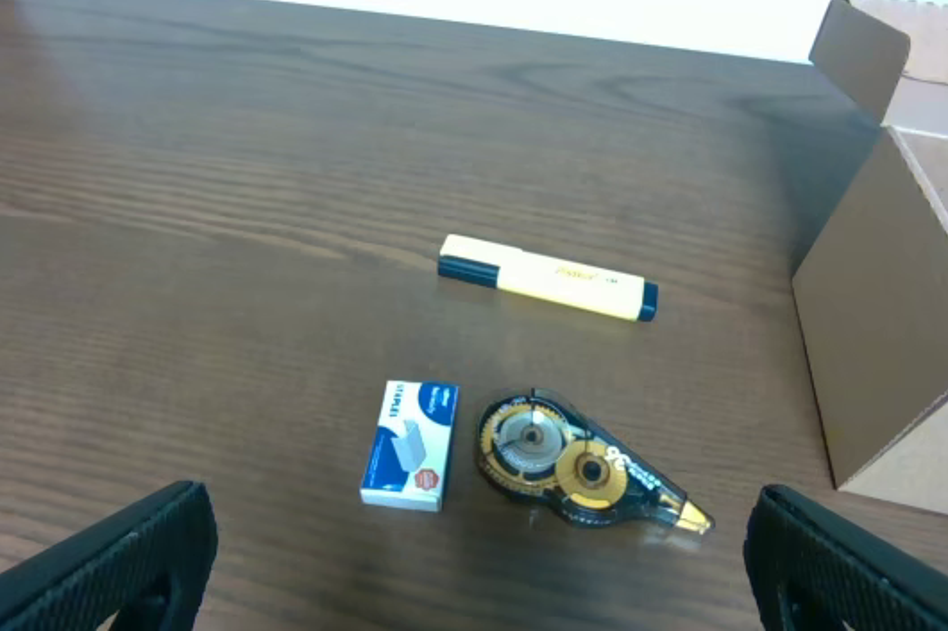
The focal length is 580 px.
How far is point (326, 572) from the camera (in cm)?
21.0
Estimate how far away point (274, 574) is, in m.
0.208
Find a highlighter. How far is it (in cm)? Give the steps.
Pixel: (485, 263)
Endpoints: (440, 252), (656, 303)
Apparent span = √((656 − 440)² + (303 − 252)²) = 222 px
True span ≈ 11.6 cm
Distance = focal length × true span ÷ apparent span = 580 × 11.6 ÷ 222 = 30.3 cm
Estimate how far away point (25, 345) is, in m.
0.269
